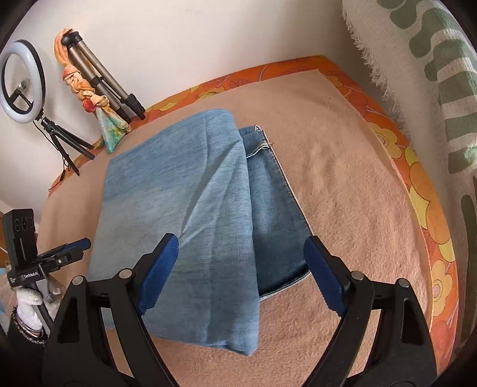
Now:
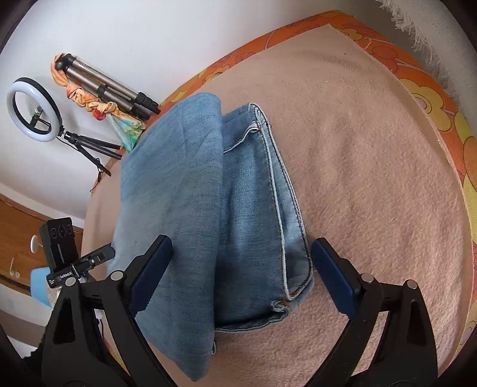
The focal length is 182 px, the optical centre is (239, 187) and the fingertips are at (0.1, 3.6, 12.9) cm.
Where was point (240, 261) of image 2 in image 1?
[266, 242]
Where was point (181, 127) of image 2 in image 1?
[204, 134]
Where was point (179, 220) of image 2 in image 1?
[210, 210]
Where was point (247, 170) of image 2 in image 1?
[261, 176]
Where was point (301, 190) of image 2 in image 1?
[299, 193]
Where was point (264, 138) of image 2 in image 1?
[274, 154]
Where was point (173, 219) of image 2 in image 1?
[200, 210]
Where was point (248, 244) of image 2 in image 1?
[271, 229]
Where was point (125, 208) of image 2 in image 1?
[112, 206]
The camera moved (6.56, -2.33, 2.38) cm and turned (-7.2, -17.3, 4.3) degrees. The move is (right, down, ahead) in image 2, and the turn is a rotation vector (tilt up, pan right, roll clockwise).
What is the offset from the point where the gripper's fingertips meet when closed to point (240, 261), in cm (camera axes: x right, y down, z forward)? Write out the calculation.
Match in image 1: (266, 242)
Lens distortion: small
Corrected for the turn = (266, 242) rotated by (7.2, 17.3, -4.3) degrees = (329, 217)
Shift in x = 329 - 240 = 89 px
Pixels from centre = 329 - 239 = 90 px
Depth = (focal length * move right - pixels from centre * move ahead) / shift = (182 * 6.56 - 90 * 2.38) / 89 = (1193.92 - 214.2) / 89 = 979.72 / 89 = 11.0 cm
Right of the camera: about 0.1 cm
Down from the camera: about 4.7 cm
From the fingertips = (right, down, depth) - fingertips = (0.1, 4.7, 11.0) - (0.1, 3.6, 12.9) = (0.0, 1.1, -1.9) cm
Between the fingers? yes
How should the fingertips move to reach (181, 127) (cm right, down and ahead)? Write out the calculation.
Match in image 1: (204, 134)
Lens distortion: small
Corrected for the turn = (204, 134) rotated by (7.2, 17.3, -4.3) degrees = (254, 110)
Shift in x = 254 - 181 = 73 px
Pixels from centre = 254 - 239 = 15 px
Depth = (focal length * move right - pixels from centre * move ahead) / shift = (182 * 6.56 - 15 * 2.38) / 73 = (1193.92 - 35.7) / 73 = 1158.22 / 73 = 15.9 cm
Right of the camera: about -5.5 cm
Down from the camera: about -5.6 cm
From the fingertips = (right, down, depth) - fingertips = (-5.5, -5.6, 15.9) - (0.1, 3.6, 12.9) = (-5.6, -9.2, 3.0) cm
Between the fingers? no
